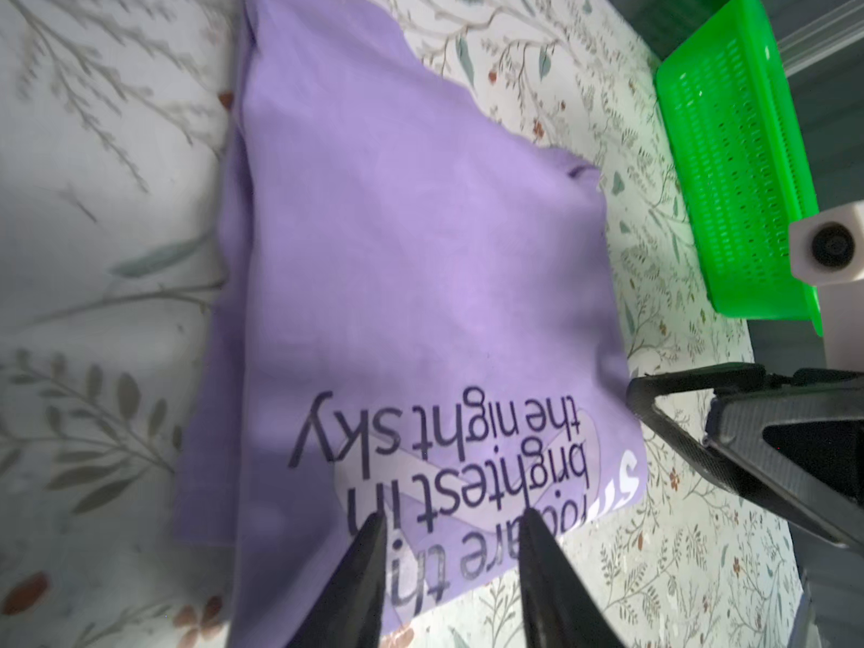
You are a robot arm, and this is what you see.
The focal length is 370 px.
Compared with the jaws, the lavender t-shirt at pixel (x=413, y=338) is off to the left.
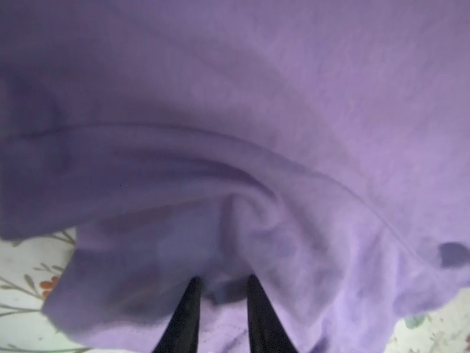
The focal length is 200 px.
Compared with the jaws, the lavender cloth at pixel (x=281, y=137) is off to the right.
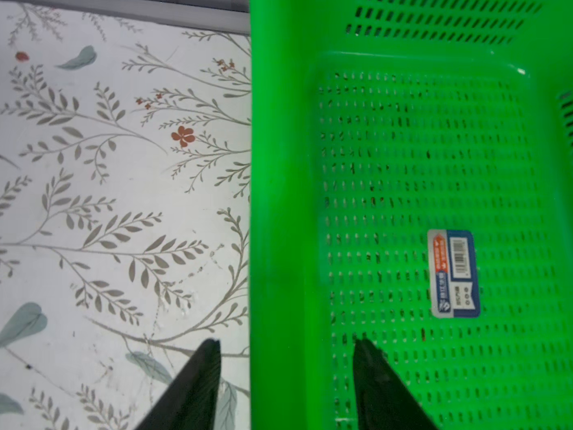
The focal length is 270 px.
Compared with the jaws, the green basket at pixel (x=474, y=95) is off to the right.
